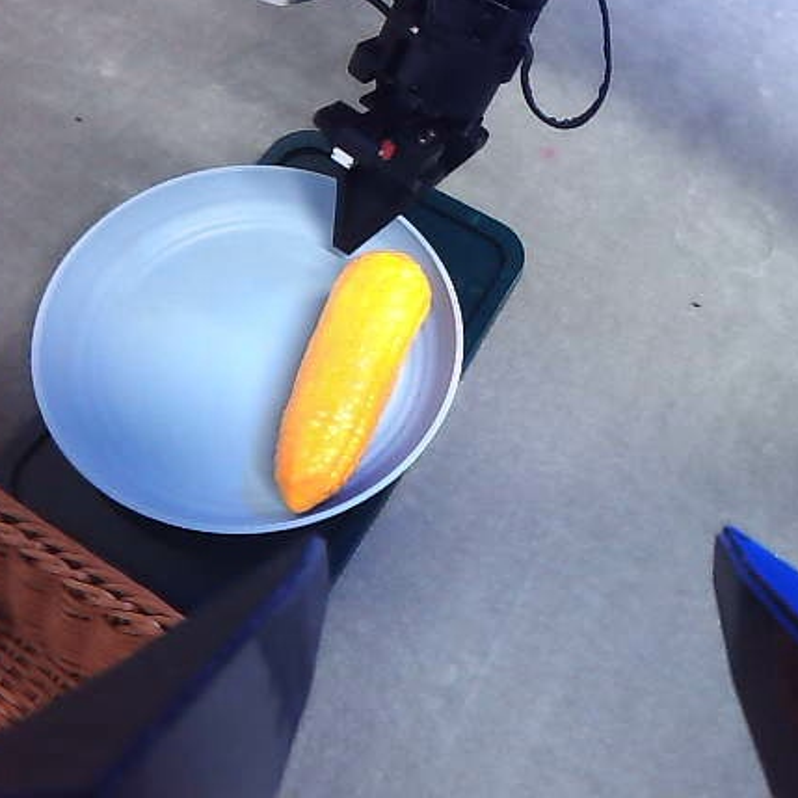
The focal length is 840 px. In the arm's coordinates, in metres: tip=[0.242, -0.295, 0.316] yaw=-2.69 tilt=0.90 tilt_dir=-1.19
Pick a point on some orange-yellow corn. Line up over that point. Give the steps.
Orange-yellow corn: at (350, 380)
Going straight down, the gripper lands at: (469, 761)
Offset right in the image ≈ -0.065 m
Offset up in the image ≈ 0.165 m
Image right, in the arm's axes = (cos(yaw), sin(yaw)) = (cos(-2.69), sin(-2.69)) = (-0.900, -0.436)
Image up, in the arm's axes = (-sin(yaw), cos(yaw)) = (0.436, -0.900)
Move = offset right × image right + offset up × image up = -0.065 × (-0.900, -0.436) + 0.165 × (0.436, -0.900) = (0.130, -0.120) m
Target = tip + move = (0.242, -0.295) + (0.130, -0.120) = (0.372, -0.415) m
Distance to move = √(0.130² + (-0.120)²) = 0.177 m
Already lined up (within 0.02 m)? 0.177 ≥ 0.02, so no
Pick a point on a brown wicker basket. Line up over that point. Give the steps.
Brown wicker basket: at (6, 651)
Going straight down, the gripper lands at: (469, 761)
Offset right in the image ≈ -0.196 m
Offset up in the image ≈ 0.038 m
Image right, in the arm's axes = (cos(yaw), sin(yaw)) = (cos(-2.69), sin(-2.69)) = (-0.900, -0.436)
Image up, in the arm's axes = (-sin(yaw), cos(yaw)) = (0.436, -0.900)
Move = offset right × image right + offset up × image up = -0.196 × (-0.900, -0.436) + 0.038 × (0.436, -0.900) = (0.193, 0.051) m
Target = tip + move = (0.242, -0.295) + (0.193, 0.051) = (0.435, -0.244) m
Distance to move = √(0.193² + 0.051²) = 0.200 m
Already lined up (within 0.02 m)? 0.200 ≥ 0.02, so no
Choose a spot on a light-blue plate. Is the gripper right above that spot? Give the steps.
Light-blue plate: at (175, 333)
Going straight down, the gripper lands at: (469, 761)
Offset right in the image ≈ -0.159 m
Offset up in the image ≈ 0.198 m
Image right, in the arm's axes = (cos(yaw), sin(yaw)) = (cos(-2.69), sin(-2.69)) = (-0.900, -0.436)
Image up, in the arm's axes = (-sin(yaw), cos(yaw)) = (0.436, -0.900)
Move = offset right × image right + offset up × image up = -0.159 × (-0.900, -0.436) + 0.198 × (0.436, -0.900) = (0.229, -0.109) m
Target = tip + move = (0.242, -0.295) + (0.229, -0.109) = (0.471, -0.404) m
Distance to move = √(0.229² + (-0.109)²) = 0.254 m
Lined up (within 0.02 m)? 0.254 ≥ 0.02, so no
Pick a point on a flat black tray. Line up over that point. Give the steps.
Flat black tray: at (473, 252)
Going straight down, the gripper lands at: (469, 761)
Offset right in the image ≈ -0.006 m
Offset up in the image ≈ 0.266 m
Image right, in the arm's axes = (cos(yaw), sin(yaw)) = (cos(-2.69), sin(-2.69)) = (-0.900, -0.436)
Image up, in the arm's axes = (-sin(yaw), cos(yaw)) = (0.436, -0.900)
Move = offset right × image right + offset up × image up = -0.006 × (-0.900, -0.436) + 0.266 × (0.436, -0.900) = (0.121, -0.237) m
Target = tip + move = (0.242, -0.295) + (0.121, -0.237) = (0.363, -0.532) m
Distance to move = √(0.121² + (-0.237)²) = 0.266 m
Already lined up (within 0.02 m)? 0.266 ≥ 0.02, so no
